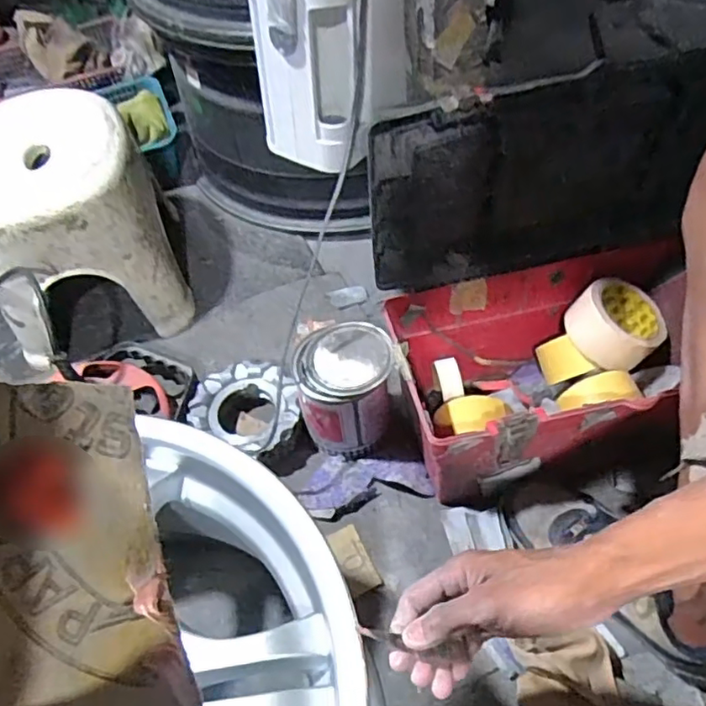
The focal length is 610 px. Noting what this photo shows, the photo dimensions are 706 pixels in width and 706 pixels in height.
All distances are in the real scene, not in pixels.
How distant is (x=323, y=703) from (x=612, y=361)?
0.476 meters

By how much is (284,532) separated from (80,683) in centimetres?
35.5

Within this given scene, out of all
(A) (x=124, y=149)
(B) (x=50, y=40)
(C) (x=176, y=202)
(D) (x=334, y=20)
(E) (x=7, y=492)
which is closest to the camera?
(E) (x=7, y=492)

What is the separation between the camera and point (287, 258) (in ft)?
3.110

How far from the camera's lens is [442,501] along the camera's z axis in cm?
66.9

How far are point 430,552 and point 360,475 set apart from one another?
4.70 inches

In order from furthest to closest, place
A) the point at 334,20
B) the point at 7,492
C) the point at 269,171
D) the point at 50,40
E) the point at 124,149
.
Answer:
the point at 50,40 > the point at 269,171 > the point at 124,149 > the point at 334,20 > the point at 7,492

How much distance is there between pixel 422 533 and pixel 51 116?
27.20 inches

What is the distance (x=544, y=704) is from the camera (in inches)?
20.38

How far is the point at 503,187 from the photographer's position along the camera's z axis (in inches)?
24.88

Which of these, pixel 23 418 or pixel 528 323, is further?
pixel 528 323

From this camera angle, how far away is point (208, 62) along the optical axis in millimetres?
811

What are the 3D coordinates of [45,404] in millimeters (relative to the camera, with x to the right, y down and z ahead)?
(-63, 11, 125)

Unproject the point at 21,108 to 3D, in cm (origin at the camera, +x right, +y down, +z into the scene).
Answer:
(-41.6, -30.4, 80.9)

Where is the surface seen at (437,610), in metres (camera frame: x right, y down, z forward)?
(0.056, 0.170, 0.388)

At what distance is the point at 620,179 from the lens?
25.42 inches

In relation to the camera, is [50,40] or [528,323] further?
[50,40]

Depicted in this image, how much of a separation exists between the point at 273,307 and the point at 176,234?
0.660 feet

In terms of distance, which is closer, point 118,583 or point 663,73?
point 118,583

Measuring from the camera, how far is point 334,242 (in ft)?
3.192

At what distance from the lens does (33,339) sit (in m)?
0.812

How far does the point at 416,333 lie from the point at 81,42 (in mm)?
923

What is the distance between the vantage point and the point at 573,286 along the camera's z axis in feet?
2.345
